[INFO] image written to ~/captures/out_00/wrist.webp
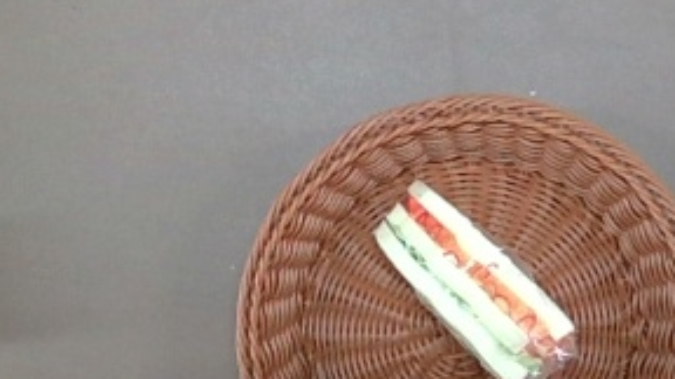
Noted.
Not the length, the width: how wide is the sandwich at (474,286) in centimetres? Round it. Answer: approx. 5 cm
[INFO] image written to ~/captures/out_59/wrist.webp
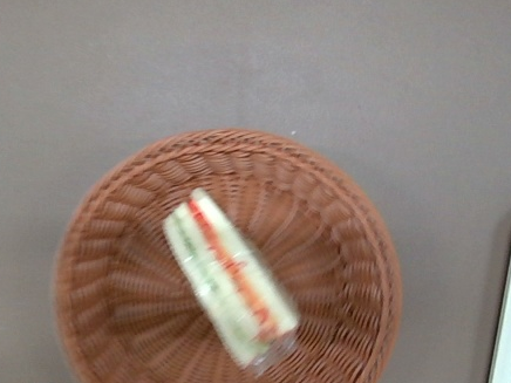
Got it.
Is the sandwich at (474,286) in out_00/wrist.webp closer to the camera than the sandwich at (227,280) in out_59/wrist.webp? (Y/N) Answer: N
